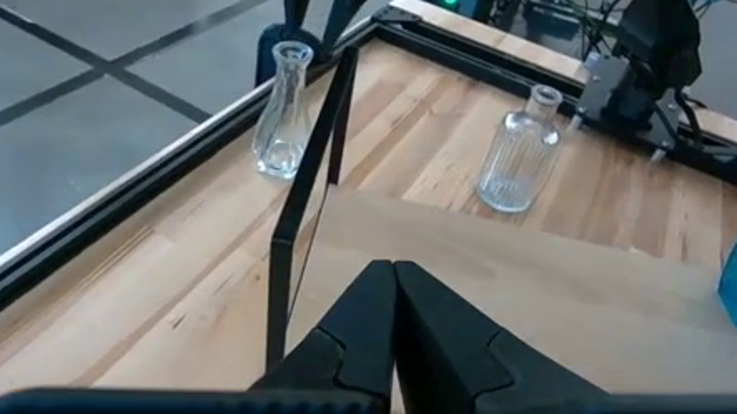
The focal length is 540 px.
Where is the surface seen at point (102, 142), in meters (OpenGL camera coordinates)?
(-0.909, 0.221, -1.795)

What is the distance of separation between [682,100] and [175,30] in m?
2.26

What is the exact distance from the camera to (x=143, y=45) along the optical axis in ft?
7.51

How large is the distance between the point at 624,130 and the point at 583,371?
41.7 cm

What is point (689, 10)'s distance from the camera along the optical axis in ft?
1.96

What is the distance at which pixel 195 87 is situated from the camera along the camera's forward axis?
2131mm

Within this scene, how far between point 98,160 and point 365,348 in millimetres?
1884

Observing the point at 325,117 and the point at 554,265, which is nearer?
the point at 325,117

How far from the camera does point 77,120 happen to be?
6.068 ft

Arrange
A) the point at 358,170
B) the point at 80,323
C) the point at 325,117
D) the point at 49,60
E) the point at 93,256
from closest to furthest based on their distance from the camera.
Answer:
the point at 325,117, the point at 80,323, the point at 93,256, the point at 358,170, the point at 49,60

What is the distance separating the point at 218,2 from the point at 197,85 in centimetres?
81.2

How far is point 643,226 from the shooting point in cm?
59.1

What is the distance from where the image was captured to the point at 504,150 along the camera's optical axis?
53.3 cm

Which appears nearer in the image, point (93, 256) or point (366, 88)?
point (93, 256)

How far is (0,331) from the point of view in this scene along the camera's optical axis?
0.38m

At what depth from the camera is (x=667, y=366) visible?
0.41 metres

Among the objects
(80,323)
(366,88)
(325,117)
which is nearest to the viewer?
(325,117)

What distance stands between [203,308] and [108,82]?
1.94m

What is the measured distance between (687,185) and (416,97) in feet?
1.14

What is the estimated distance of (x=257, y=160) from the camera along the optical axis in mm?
557

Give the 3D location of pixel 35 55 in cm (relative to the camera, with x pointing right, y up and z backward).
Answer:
(-133.7, 60.8, -208.4)

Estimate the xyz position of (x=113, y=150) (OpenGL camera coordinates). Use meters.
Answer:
(-0.856, 0.190, -1.771)
